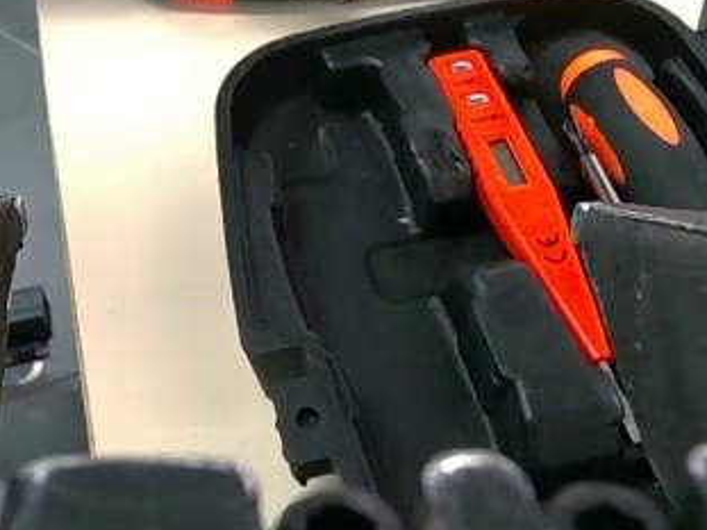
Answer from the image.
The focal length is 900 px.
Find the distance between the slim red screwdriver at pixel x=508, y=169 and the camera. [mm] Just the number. 243
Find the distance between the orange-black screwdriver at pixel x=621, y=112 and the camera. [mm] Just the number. 253
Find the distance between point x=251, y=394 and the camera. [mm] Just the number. 223
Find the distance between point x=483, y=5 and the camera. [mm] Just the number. 274
